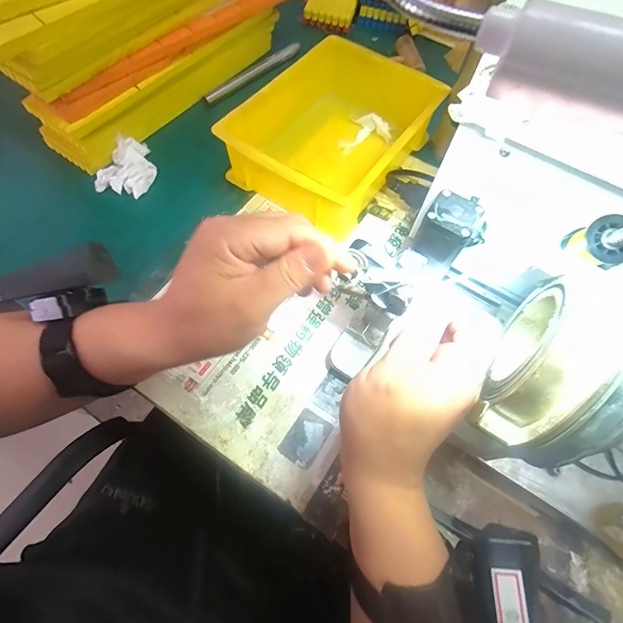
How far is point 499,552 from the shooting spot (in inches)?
8.14

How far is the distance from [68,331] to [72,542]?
32.3 cm

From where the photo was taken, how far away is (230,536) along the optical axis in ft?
1.342

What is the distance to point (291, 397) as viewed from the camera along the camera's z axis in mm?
347

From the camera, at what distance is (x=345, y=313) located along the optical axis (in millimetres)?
388

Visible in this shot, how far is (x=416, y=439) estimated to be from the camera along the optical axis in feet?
0.686

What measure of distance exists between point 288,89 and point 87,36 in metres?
0.208

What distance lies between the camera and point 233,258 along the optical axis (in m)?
0.210

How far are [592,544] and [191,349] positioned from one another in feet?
1.161

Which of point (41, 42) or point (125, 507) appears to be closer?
point (41, 42)

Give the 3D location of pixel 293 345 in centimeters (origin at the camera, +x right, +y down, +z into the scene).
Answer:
(-1.8, 3.4, 37.1)

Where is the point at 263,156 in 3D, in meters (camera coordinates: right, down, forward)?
(-0.049, -0.158, 0.379)

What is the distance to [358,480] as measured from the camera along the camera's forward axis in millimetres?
224

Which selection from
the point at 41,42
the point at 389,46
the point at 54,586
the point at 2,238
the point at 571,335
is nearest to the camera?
the point at 571,335

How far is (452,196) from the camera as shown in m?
0.324

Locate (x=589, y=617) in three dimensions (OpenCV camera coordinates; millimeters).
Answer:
(208, 230, 278)

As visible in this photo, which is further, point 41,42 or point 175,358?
point 41,42

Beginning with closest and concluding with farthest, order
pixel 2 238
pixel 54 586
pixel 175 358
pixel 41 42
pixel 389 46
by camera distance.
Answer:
pixel 175 358 → pixel 54 586 → pixel 41 42 → pixel 2 238 → pixel 389 46

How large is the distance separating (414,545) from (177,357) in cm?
17.7

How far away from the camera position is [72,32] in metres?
0.355

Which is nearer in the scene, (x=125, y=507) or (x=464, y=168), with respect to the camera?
(x=464, y=168)

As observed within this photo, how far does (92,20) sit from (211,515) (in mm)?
529

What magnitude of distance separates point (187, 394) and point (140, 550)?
7.48 inches
